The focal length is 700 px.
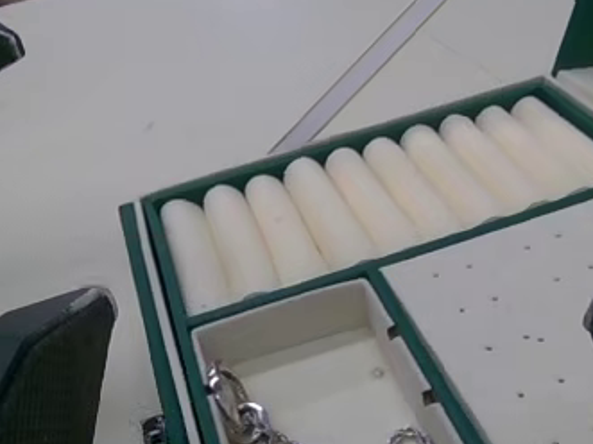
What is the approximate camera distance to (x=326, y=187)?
0.232 m

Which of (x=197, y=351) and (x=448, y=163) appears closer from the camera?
(x=197, y=351)

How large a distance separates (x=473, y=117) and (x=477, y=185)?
4.7 cm

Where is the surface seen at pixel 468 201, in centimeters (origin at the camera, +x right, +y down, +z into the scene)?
(5.2, -0.6, 21.2)

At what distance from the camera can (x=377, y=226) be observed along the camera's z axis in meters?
0.211

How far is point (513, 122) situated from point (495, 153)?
2.0 centimetres

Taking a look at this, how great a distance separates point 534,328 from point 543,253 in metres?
0.027

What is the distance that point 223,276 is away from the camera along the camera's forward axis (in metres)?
0.207

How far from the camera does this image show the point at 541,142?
233mm

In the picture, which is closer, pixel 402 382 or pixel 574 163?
pixel 402 382

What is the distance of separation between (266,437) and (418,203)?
0.281ft

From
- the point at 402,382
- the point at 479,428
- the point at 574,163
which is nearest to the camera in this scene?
the point at 479,428

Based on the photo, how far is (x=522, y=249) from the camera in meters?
0.191

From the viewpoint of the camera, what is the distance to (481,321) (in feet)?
0.569

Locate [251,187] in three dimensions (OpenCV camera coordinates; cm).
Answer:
(-1.5, -1.2, 24.2)

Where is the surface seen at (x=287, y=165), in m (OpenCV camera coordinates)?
(-0.003, -0.019, 0.246)

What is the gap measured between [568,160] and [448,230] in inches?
1.97

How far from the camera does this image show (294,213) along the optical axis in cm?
22.6

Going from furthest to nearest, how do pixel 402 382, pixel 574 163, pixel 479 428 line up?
1. pixel 574 163
2. pixel 402 382
3. pixel 479 428

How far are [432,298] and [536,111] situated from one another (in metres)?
0.097

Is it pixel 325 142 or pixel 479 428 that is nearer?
pixel 479 428

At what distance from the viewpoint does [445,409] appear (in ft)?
0.513

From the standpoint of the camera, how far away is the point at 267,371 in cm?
19.2
